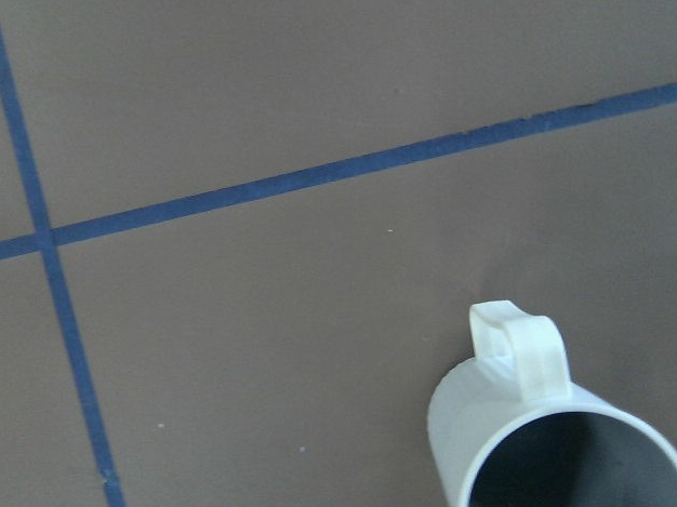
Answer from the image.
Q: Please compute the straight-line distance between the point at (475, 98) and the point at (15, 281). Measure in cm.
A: Around 26.9 centimeters
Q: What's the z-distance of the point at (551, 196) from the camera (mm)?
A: Around 264 millimeters
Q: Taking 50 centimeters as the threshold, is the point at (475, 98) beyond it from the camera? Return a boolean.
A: False
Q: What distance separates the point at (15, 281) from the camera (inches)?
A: Around 10.9 inches
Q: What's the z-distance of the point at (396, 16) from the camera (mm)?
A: Around 264 millimeters
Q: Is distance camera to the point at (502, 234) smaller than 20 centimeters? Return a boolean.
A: False
